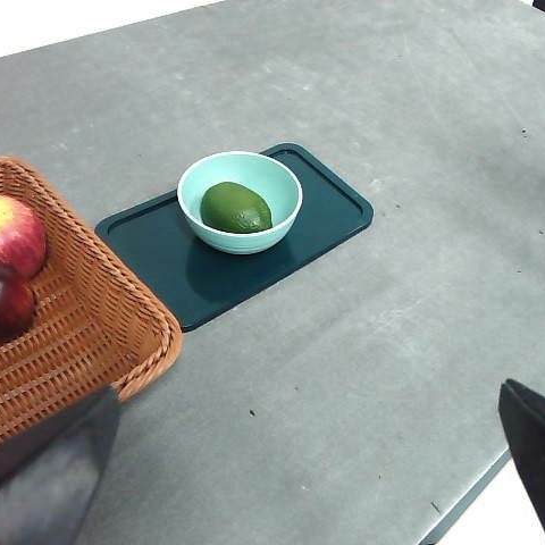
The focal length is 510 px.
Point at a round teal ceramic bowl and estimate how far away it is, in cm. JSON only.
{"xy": [240, 242], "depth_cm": 48.2}
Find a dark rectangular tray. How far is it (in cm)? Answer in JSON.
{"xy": [326, 217], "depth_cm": 56.8}
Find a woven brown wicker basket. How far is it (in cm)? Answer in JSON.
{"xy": [55, 329], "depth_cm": 43.9}
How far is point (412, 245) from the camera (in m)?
0.557
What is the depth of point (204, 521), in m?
0.368
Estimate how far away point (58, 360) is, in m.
0.424
